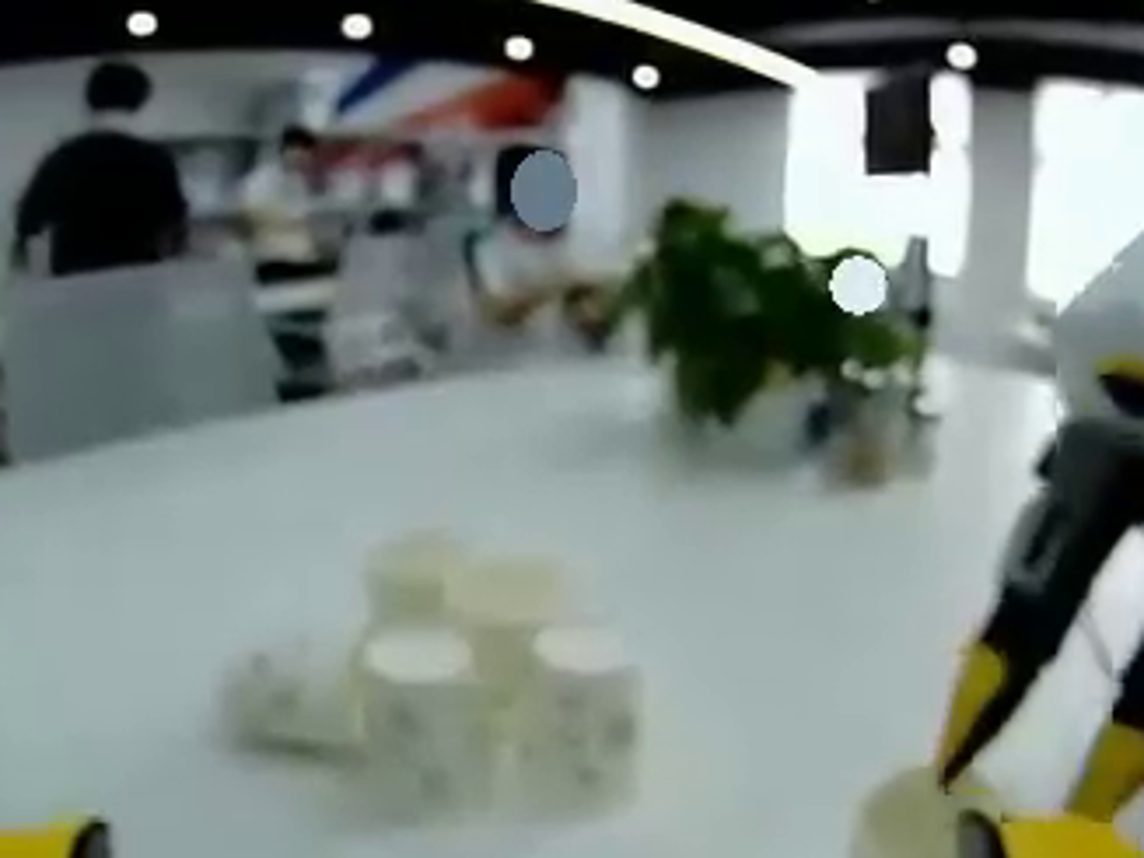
**Would the white paper cup @ x=428, y=751 make it through a 9 cm-wide passage? Yes or no?**
yes

**Can you tell me whether the potted plant or the white paper cup @ x=428, y=751 is closer to the camera? Reply in plain English.**
The potted plant and the white paper cup @ x=428, y=751 differ in depth, and the closer of them is the white paper cup.

**Work out how far the white paper cup @ x=428, y=751 is from the potted plant @ x=739, y=313. Reply in plain English.**
The distance separating the white paper cup @ x=428, y=751 and the potted plant @ x=739, y=313 is roughly 59.7 cm.

